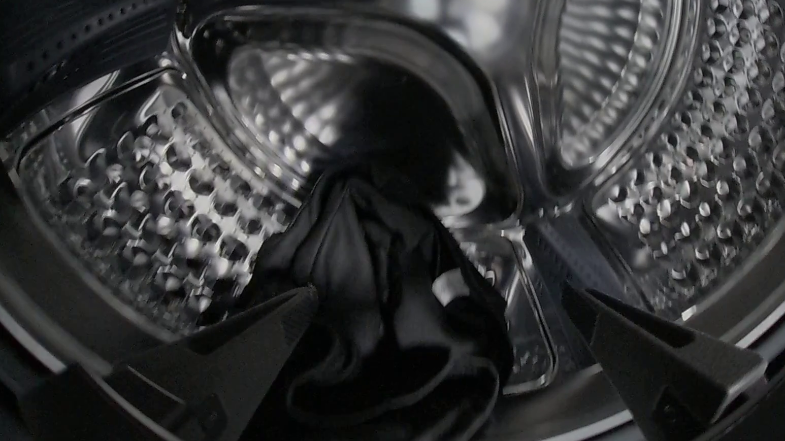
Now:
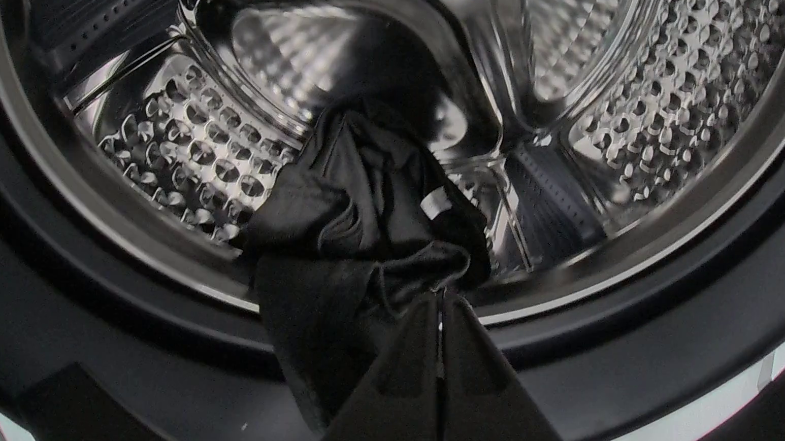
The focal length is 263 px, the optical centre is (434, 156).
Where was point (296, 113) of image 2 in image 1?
[294, 165]
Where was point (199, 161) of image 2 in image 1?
[174, 214]
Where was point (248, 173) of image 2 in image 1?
[230, 232]
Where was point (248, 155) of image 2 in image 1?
[233, 210]
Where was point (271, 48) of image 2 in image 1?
[272, 92]
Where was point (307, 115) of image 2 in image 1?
[305, 168]
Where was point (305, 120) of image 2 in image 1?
[303, 174]
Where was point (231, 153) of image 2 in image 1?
[213, 207]
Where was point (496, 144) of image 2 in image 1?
[515, 212]
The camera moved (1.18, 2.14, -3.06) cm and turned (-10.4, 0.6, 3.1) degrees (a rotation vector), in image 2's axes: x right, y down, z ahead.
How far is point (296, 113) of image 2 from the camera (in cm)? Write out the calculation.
In image 1: (294, 165)
Lens distortion: too large to triangulate
Depth by eye ≈ 27.3 cm
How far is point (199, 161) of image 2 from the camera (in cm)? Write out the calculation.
In image 1: (174, 214)
Lens distortion: too large to triangulate
Depth by eye ≈ 16.5 cm
